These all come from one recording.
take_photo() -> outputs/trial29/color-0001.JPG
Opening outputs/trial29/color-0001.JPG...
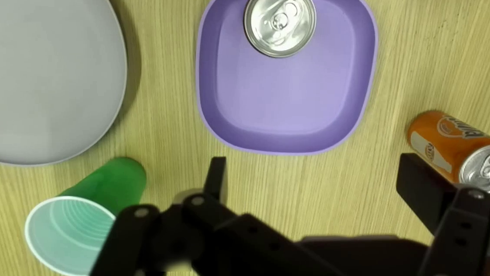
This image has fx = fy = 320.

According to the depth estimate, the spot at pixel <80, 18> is 342 millimeters from the camera.
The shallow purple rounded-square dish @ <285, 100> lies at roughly 368 millimeters from the camera.
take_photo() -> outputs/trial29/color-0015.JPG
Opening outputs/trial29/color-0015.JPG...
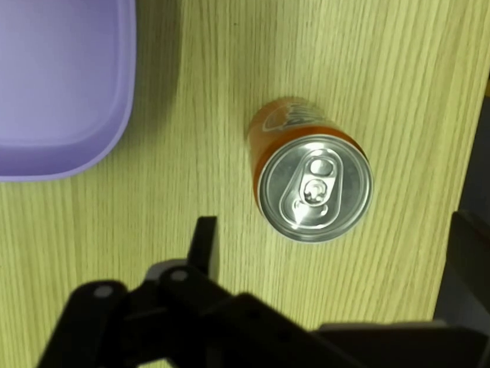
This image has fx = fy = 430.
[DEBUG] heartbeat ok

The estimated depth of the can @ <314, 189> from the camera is 195 millimeters.
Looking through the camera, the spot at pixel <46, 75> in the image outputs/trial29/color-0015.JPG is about 274 millimeters away.
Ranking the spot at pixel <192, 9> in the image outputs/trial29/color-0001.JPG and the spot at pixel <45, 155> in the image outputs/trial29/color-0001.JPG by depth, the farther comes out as the spot at pixel <45, 155> in the image outputs/trial29/color-0001.JPG.
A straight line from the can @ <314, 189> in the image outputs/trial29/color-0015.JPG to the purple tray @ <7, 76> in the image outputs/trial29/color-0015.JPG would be 209 millimeters long.
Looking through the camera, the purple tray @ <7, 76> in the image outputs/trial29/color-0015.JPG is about 273 millimeters away.
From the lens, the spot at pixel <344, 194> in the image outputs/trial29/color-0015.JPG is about 197 millimeters away.
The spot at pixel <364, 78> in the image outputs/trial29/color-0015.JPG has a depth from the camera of 282 millimeters.
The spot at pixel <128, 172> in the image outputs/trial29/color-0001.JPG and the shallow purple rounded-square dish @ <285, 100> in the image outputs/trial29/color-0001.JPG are 203 millimeters apart.
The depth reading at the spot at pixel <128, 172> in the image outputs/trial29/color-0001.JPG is 382 millimeters.
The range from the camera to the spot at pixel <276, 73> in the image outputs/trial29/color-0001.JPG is 357 millimeters.
